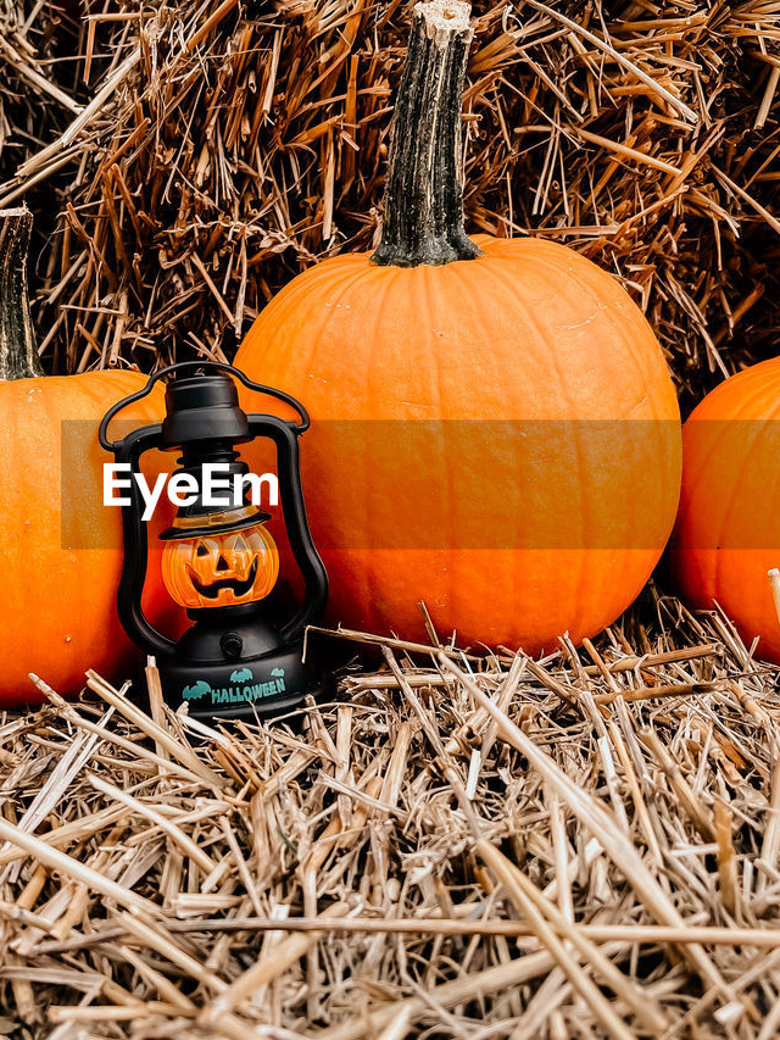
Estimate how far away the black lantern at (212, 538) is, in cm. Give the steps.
Opposite edges: (199, 360), (237, 716)
True size ≈ 13.0 cm
Apparent size = √((237 - 199)² + (716 - 360)²) = 358 px
Focal length ≈ 1290 px
Distance from the camera = focal length × true size / apparent size = 1290 × 13.0 / 358 = 46.8 cm
